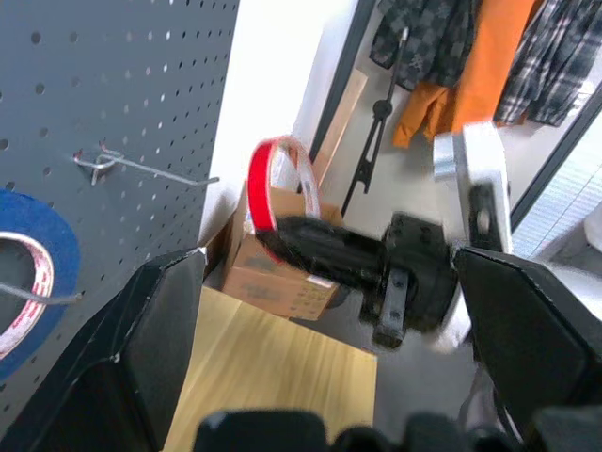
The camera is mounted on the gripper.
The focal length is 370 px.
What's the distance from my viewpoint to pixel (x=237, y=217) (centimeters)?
89.8 centimeters
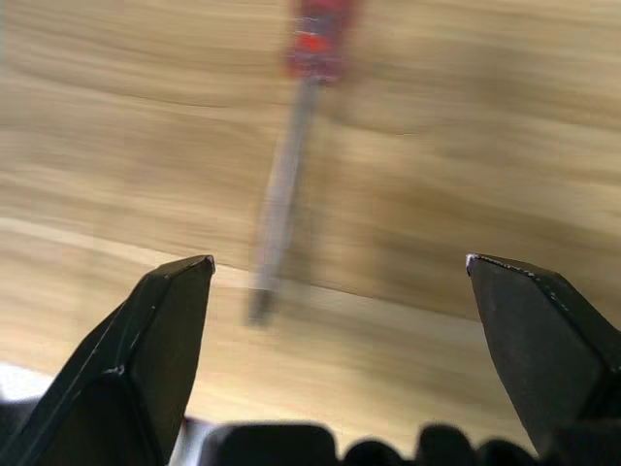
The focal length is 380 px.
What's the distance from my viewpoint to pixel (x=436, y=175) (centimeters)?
14.1 centimeters
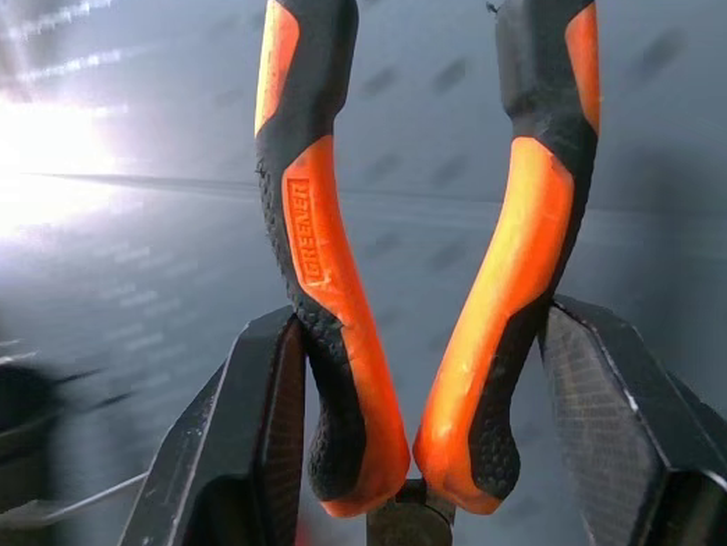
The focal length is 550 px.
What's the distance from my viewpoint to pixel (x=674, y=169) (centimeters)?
11.4 centimeters
